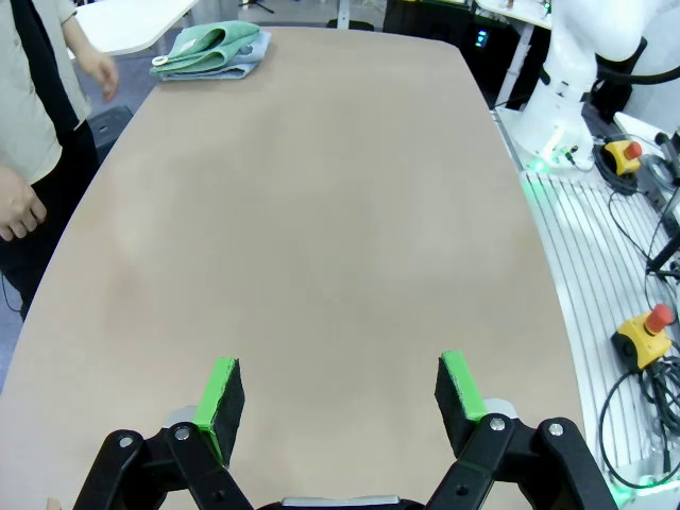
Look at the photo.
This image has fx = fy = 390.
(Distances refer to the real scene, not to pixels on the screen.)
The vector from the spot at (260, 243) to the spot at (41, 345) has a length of 0.266 meters.
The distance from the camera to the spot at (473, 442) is 0.086 meters.
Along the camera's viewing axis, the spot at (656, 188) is 0.723 meters out.
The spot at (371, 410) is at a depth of 0.311 meters.
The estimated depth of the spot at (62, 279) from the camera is 0.357 meters.
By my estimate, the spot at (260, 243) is 0.403 meters from the camera.
